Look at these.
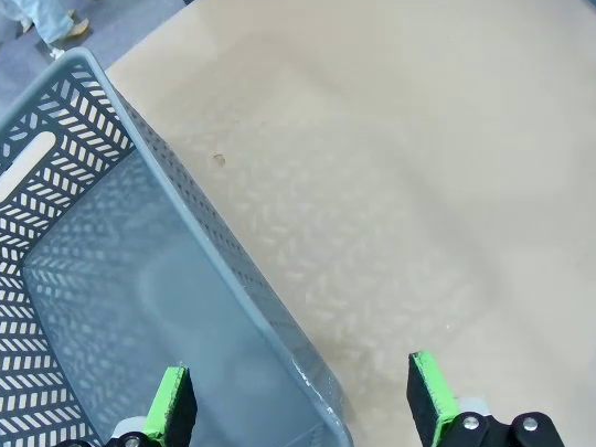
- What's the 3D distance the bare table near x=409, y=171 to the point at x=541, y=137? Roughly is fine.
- Best guess: 122 mm.
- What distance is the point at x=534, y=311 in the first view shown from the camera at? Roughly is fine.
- Somewhere near 254 mm.
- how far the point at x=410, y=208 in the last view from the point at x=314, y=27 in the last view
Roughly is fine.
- 194 mm or so.
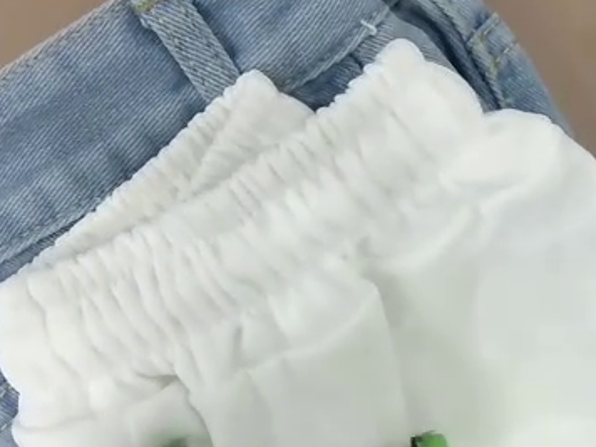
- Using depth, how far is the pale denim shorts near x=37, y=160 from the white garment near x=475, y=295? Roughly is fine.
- It comes to 110 mm.
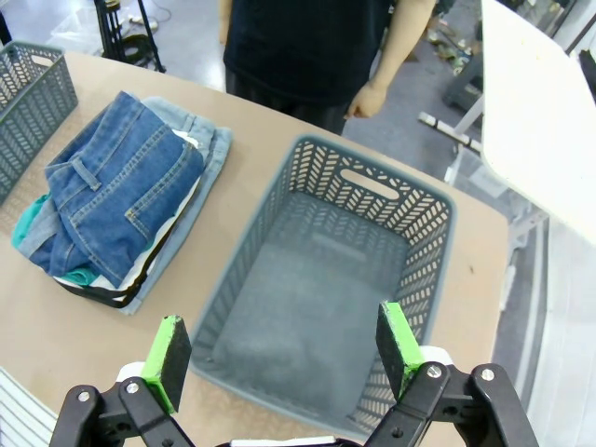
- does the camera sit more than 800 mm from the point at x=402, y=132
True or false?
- True
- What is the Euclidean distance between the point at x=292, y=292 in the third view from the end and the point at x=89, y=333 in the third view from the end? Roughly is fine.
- roughly 184 mm
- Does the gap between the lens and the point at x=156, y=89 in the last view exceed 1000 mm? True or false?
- False
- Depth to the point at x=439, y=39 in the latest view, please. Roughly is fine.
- The camera is 2334 mm from the point at x=439, y=39 in the latest view.
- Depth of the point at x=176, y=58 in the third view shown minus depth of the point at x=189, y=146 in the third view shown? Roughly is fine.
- 1424 mm, approximately.
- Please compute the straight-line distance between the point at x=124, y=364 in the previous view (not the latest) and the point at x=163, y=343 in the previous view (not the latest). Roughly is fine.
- Approximately 10 mm.
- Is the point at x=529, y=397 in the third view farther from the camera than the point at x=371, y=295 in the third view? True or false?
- True
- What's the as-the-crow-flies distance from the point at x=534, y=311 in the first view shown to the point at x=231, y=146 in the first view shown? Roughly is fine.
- About 274 mm apart.
